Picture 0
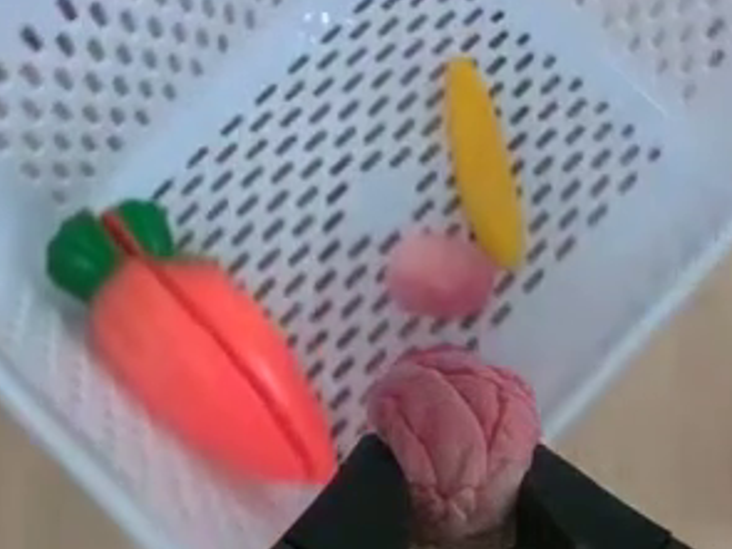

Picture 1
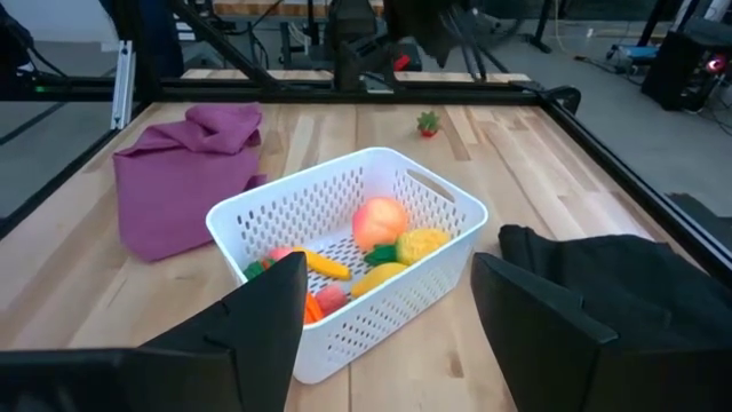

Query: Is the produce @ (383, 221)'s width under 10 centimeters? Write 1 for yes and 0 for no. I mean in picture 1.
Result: 1
